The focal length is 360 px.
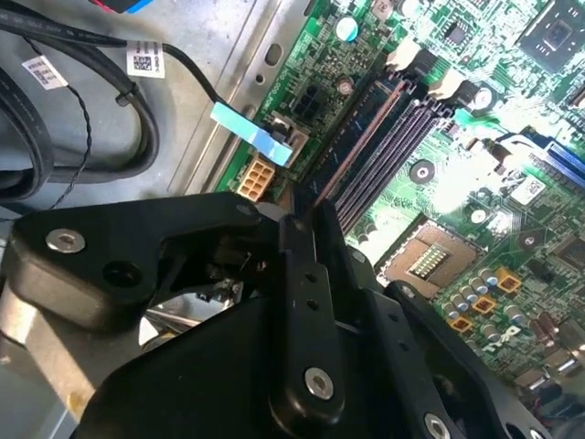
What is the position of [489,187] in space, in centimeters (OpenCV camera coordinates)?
(9.6, -1.6, 17.5)

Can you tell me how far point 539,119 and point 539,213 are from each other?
51 mm

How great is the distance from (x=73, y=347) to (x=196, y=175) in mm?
129

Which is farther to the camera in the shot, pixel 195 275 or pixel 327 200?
pixel 327 200

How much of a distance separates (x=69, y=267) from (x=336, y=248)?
3.17 inches

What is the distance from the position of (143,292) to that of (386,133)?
12.2cm

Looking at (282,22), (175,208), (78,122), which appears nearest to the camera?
(175,208)

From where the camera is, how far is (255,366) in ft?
0.228

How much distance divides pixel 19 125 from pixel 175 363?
0.130 meters

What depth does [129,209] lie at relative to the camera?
0.280 feet

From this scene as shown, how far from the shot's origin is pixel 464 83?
134 mm

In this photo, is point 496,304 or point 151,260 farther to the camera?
point 496,304

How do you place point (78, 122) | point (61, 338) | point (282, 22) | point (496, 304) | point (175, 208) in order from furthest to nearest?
point (496, 304) > point (78, 122) > point (282, 22) > point (175, 208) > point (61, 338)

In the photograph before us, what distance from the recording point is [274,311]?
0.275ft

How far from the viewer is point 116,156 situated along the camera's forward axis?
182 mm

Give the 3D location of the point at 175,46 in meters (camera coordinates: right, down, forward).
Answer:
(-0.051, -0.076, 0.158)

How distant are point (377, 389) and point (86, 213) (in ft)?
0.234

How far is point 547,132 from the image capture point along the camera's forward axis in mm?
161

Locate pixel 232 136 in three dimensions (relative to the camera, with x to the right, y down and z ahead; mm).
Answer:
(-28, -39, 170)

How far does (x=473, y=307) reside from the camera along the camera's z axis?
205mm

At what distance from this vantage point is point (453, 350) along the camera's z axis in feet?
0.314

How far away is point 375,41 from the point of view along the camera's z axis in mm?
142

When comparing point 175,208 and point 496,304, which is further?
point 496,304
